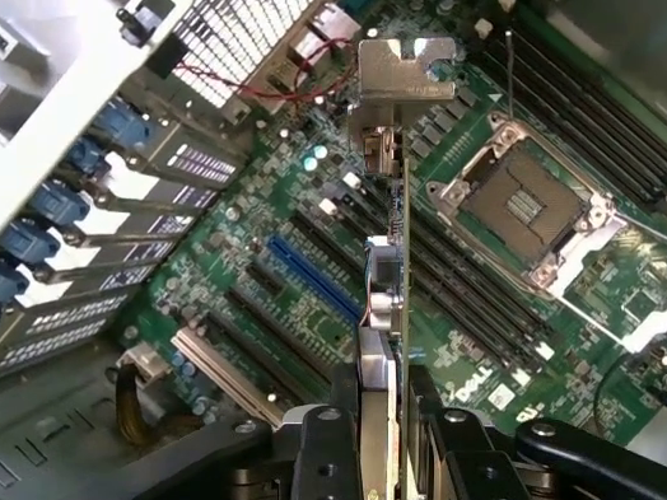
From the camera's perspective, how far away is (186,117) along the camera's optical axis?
0.224 m

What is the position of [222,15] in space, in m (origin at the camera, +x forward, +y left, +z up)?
(0.207, 0.046, 0.098)

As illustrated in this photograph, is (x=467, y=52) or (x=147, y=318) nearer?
(x=467, y=52)

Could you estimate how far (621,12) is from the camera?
0.801ft

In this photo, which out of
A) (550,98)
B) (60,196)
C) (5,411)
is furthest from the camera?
(550,98)

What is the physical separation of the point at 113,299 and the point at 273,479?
0.739 ft

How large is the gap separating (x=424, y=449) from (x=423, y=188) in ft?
0.683

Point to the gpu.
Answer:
(390, 250)

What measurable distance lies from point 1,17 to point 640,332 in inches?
17.15

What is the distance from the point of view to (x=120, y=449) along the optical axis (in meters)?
0.260

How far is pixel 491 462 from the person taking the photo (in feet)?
0.286

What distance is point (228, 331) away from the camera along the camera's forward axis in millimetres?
308

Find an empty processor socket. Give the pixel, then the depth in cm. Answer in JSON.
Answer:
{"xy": [527, 205], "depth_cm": 29.5}

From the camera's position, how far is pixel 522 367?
0.955ft

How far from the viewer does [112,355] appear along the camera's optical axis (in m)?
0.319

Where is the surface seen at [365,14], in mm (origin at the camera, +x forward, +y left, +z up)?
(299, -20, 142)

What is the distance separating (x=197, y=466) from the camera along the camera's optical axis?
0.089m

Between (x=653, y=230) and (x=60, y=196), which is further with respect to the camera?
(x=653, y=230)

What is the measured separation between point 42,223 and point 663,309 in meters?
0.291
